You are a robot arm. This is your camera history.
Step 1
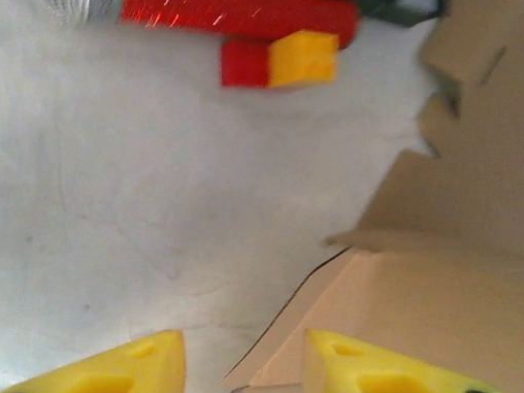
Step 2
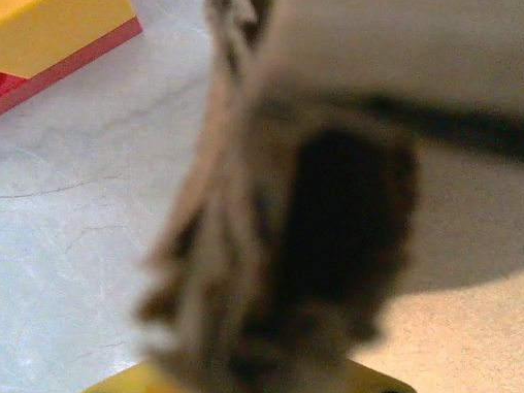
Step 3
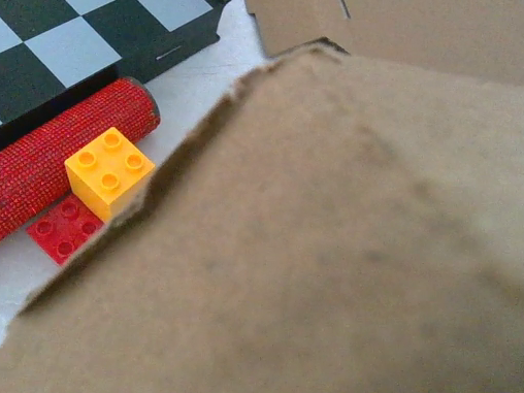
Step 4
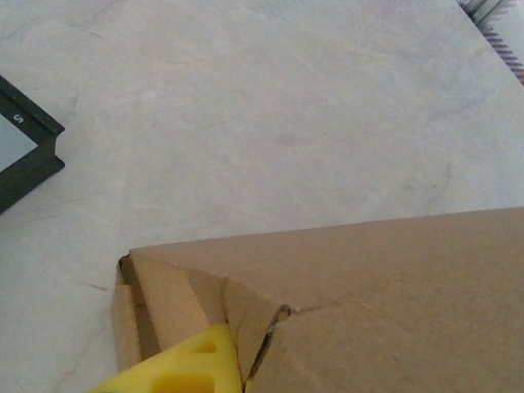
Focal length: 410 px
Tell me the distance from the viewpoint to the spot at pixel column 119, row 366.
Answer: Roughly 0.211 metres.
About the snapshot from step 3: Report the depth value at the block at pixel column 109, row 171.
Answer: 0.194 metres, roughly.
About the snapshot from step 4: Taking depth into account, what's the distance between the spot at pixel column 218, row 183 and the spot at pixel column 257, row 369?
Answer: It comes to 0.230 metres.
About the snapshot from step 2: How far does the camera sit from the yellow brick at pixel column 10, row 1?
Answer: Looks like 0.061 metres.
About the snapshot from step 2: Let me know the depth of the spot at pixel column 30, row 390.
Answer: About 0.132 metres.
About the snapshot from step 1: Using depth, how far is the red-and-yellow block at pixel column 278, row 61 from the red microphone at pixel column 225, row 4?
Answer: 0.055 metres
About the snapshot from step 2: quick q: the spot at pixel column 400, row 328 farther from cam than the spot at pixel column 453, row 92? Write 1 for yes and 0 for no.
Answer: 1
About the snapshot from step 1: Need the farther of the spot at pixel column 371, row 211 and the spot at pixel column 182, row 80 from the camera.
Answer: I think the spot at pixel column 371, row 211.
